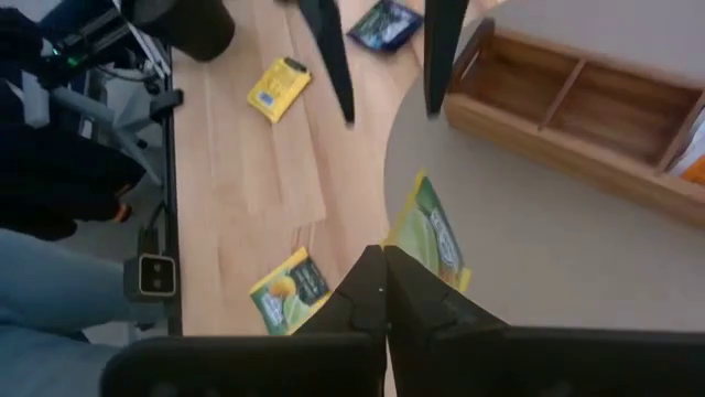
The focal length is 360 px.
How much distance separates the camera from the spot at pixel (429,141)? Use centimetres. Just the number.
34.6
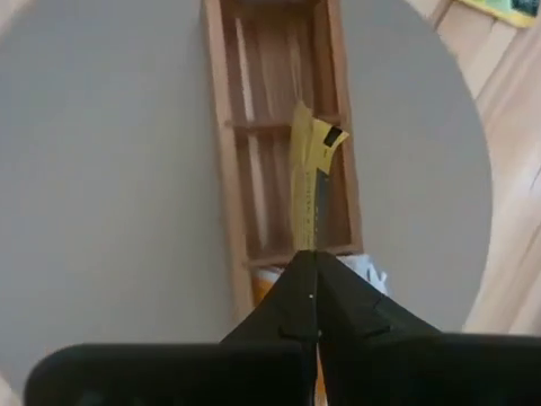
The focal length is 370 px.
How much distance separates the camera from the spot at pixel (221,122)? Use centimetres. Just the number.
19.8
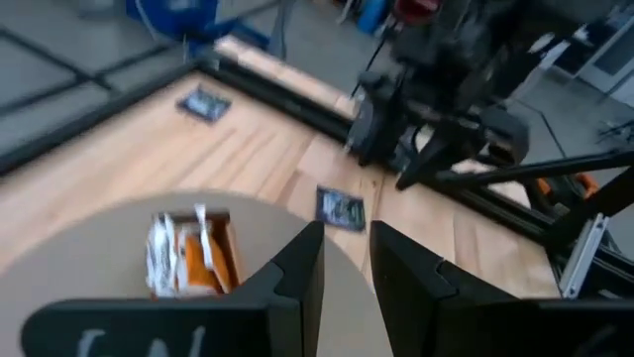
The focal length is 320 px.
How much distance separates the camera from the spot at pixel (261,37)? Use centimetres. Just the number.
233.8
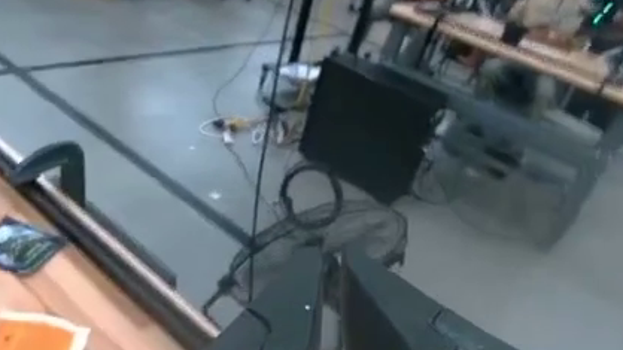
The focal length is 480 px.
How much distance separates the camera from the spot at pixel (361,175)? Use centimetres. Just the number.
239.6
